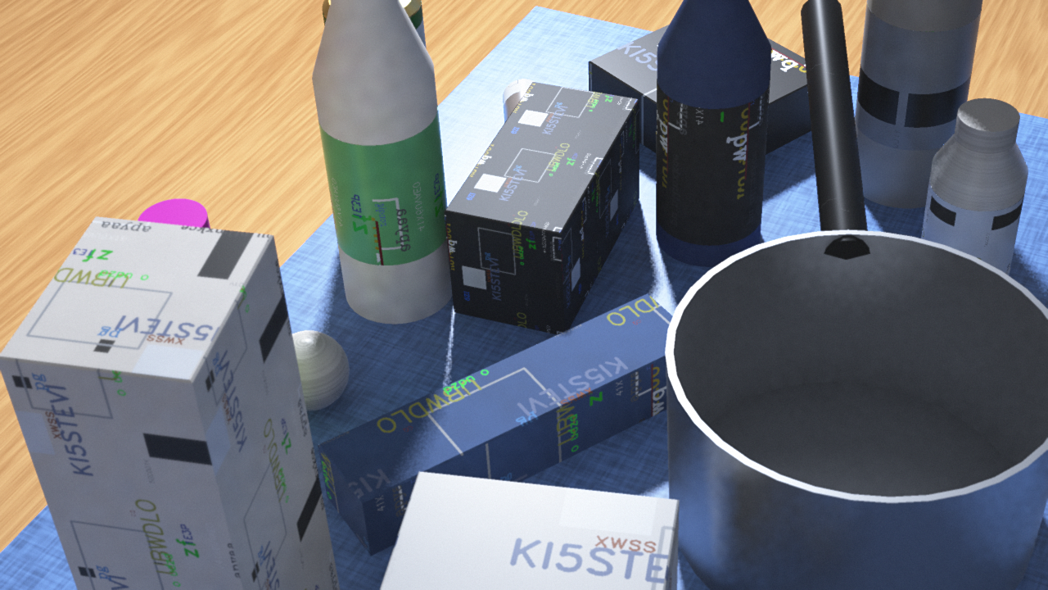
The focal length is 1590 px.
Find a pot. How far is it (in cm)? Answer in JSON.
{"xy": [856, 395], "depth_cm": 78.3}
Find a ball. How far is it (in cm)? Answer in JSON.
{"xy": [320, 368], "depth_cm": 77.4}
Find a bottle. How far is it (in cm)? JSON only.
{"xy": [978, 184], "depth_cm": 79.1}
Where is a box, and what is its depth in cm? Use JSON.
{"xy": [544, 207], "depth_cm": 80.5}
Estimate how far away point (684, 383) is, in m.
0.728
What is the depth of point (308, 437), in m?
0.635
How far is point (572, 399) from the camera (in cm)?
74.4
